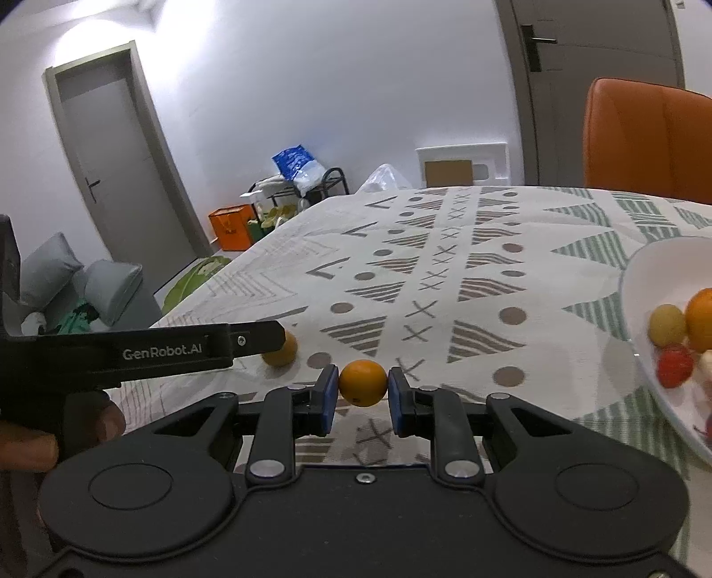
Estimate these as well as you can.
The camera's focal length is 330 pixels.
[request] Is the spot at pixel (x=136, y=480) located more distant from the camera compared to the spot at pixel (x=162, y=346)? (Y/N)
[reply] N.
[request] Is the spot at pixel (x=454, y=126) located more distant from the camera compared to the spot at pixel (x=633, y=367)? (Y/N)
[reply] Y.
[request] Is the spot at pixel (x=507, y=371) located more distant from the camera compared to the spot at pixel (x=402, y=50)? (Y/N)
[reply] N.
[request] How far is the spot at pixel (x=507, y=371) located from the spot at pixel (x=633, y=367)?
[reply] Approximately 3.2 in.
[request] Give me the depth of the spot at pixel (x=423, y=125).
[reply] Approximately 58.4 in.
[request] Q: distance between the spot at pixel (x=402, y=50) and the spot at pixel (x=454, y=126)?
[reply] Approximately 18.0 in.
